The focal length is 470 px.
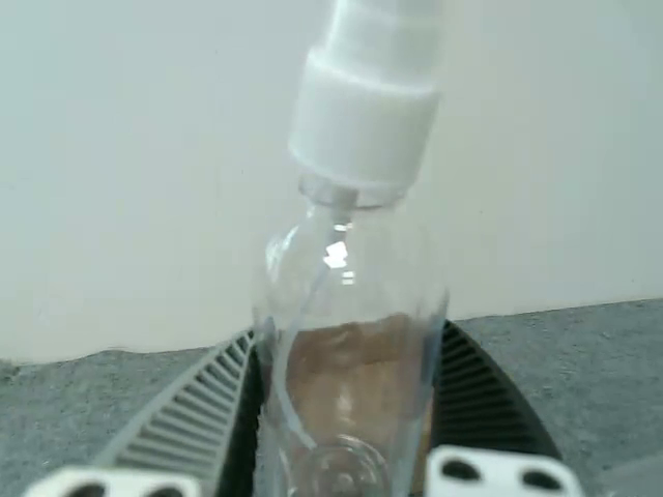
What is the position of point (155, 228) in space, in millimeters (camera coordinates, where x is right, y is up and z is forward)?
(-191, 25, 514)

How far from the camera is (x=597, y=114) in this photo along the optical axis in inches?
20.87

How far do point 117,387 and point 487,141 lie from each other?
0.48 meters

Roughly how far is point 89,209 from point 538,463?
0.51m

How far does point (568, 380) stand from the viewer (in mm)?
472

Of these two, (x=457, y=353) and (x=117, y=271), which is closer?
(x=457, y=353)

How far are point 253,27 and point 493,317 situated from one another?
0.44m

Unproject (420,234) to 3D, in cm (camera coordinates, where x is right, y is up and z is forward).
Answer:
(11.2, 2.1, 57.6)

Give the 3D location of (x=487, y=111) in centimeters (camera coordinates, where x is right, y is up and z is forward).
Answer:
(17.5, 15.6, 52.0)

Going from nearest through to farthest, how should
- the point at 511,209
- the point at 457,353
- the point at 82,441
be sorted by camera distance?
the point at 457,353 → the point at 82,441 → the point at 511,209

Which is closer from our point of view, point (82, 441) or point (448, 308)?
point (82, 441)

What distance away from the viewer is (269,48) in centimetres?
45.9

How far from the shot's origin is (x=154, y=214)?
50.9 cm

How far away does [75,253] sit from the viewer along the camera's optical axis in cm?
50.3

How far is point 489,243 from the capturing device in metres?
0.60

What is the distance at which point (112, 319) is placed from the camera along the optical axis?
1.732ft

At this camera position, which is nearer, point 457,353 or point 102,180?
point 457,353

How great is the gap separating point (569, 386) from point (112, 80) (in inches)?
20.95

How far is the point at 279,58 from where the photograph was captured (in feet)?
1.52

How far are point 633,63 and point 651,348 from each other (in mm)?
313

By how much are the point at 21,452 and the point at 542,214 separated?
1.983 feet

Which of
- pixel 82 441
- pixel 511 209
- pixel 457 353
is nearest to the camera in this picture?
pixel 457 353

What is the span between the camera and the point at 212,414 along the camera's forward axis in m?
0.09
